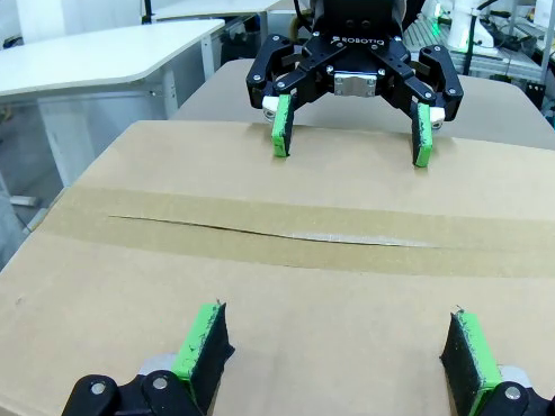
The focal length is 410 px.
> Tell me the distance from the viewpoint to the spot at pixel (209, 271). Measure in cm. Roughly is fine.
18 cm.
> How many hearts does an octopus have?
Three
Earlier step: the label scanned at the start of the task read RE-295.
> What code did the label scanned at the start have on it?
RE-295
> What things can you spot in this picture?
Robot grippers, brown surface, tape, white tables
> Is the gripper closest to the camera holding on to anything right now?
No, its fingers are open with nothing held between them.
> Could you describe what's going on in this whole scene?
Two robot grippers with green-tipped fingers face each other over a brown, cardboard-like surface. A strip of brown tape with a long slit in it runs across the middle. White tables and other equipment stand in the background.
